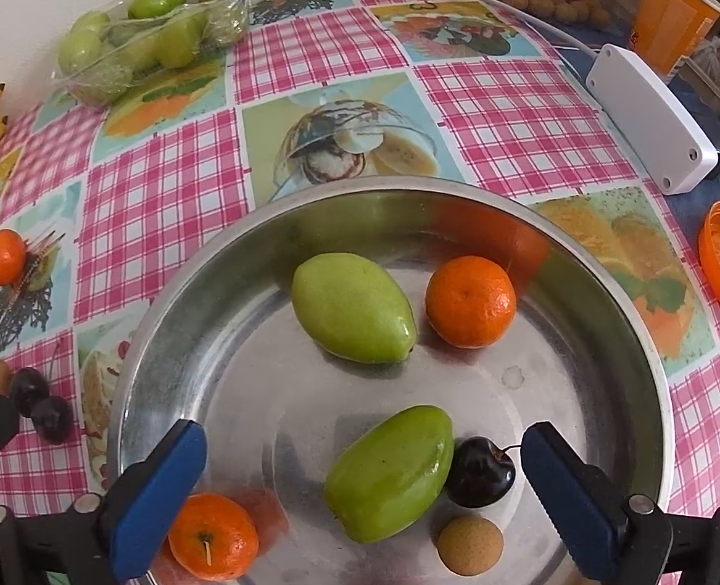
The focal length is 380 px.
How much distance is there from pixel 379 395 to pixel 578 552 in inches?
4.17

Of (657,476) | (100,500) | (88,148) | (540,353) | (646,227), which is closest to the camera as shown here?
(100,500)

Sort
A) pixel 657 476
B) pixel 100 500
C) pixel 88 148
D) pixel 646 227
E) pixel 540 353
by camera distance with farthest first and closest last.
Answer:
pixel 88 148 > pixel 646 227 > pixel 540 353 > pixel 657 476 > pixel 100 500

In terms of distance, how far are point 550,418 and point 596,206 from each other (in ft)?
0.416

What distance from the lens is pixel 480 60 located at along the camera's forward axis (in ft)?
0.775

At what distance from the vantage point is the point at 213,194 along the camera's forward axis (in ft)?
0.664

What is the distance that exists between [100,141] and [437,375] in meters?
0.296

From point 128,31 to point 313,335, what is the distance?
32.1 cm

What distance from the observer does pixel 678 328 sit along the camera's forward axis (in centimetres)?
15.7

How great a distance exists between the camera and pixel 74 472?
0.146 m

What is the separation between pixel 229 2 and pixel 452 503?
0.356 meters

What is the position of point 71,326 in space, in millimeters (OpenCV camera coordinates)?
(-171, 18, 177)

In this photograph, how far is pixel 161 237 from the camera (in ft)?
0.641

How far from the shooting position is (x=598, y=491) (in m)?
0.065

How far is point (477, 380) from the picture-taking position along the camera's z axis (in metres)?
0.157

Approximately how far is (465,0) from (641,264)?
0.301 m

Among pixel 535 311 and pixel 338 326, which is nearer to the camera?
pixel 338 326

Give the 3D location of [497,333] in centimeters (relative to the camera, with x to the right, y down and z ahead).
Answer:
(5.4, 1.6, 14.1)

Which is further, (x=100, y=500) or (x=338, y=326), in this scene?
(x=338, y=326)

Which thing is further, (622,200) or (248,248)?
(622,200)

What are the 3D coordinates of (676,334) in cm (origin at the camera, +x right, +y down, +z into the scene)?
(17.6, 2.1, 15.6)

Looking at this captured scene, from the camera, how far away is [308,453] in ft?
0.491

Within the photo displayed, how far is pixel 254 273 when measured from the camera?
0.163m
